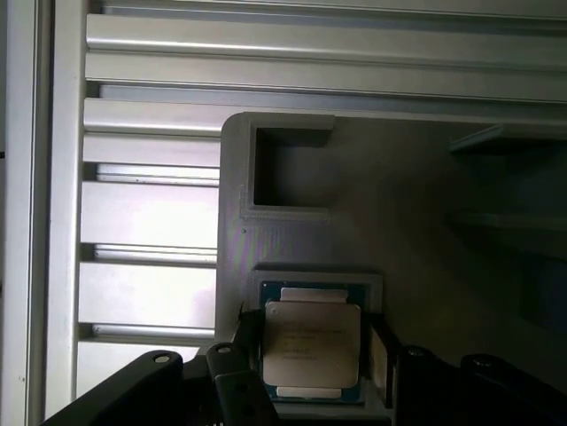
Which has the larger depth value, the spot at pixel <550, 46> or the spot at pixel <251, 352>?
the spot at pixel <550, 46>
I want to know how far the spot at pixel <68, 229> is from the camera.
6.7 inches
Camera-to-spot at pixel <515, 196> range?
6.2 inches
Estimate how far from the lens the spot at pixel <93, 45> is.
6.6 inches
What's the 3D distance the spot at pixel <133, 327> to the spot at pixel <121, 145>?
3.5 inches
